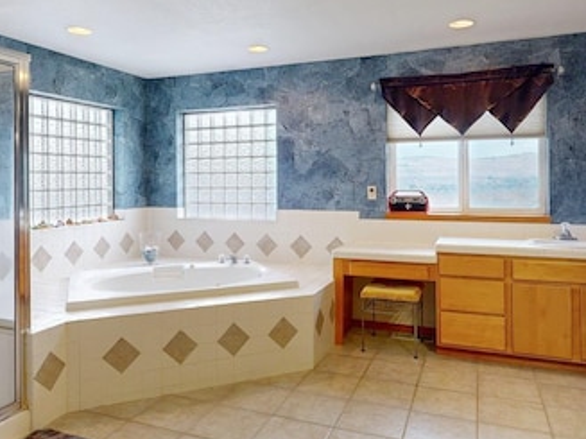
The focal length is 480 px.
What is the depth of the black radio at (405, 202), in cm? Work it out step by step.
Edges: (387, 201), (429, 201)
Real size ≈ 36.2 cm
Apparent size = 429 − 387 = 42 px
Distance = focal length × real size ÷ apparent size = 480 × 36.2 ÷ 42 = 413.7 cm
